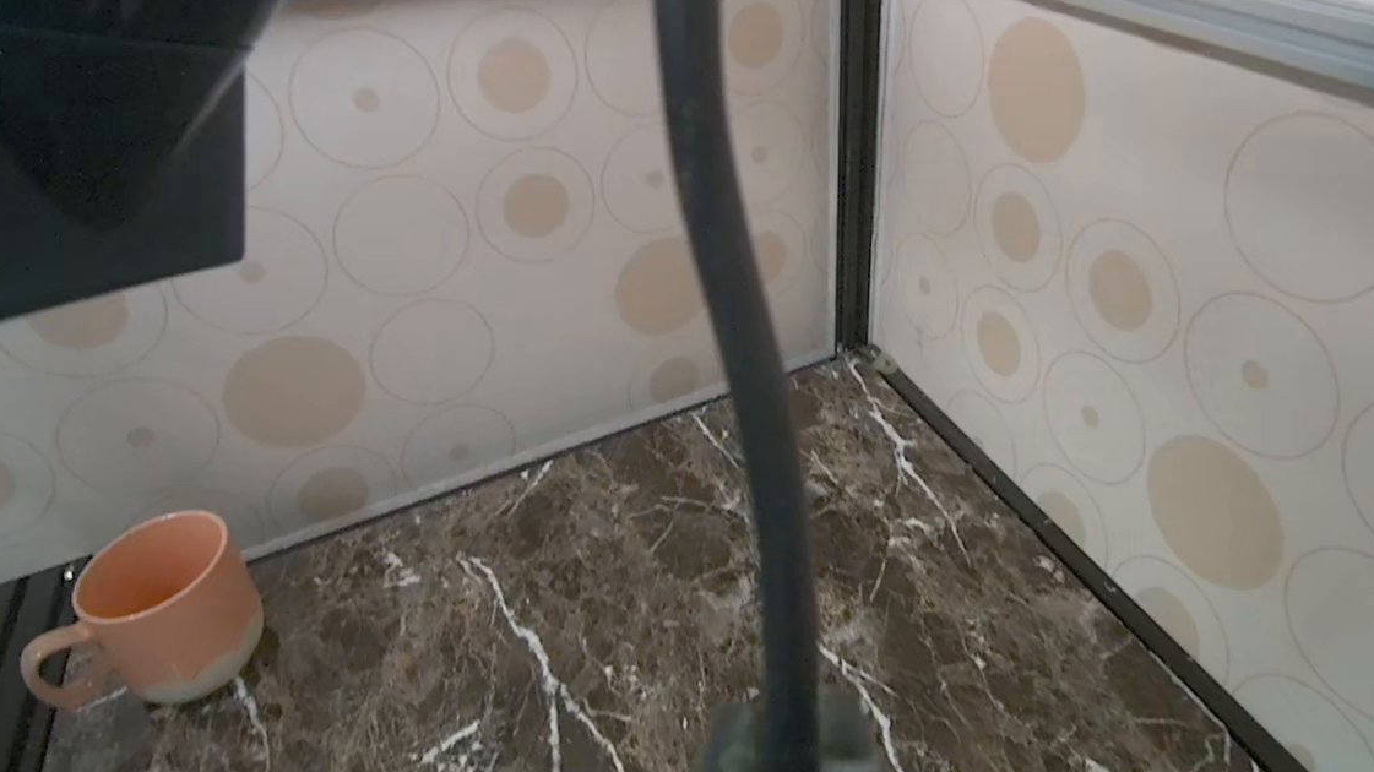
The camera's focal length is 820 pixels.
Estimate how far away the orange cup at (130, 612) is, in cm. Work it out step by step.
True span ≈ 10.8 cm
Edge pixels: (101, 551), (173, 702)
Apparent span = √((173 - 101)² + (702 - 551)²) = 167 px
Distance = focal length × true span / apparent span = 820 × 10.8 / 167 = 53.0 cm
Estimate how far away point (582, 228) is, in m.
0.77
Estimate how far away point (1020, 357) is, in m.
0.73
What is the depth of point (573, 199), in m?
0.76
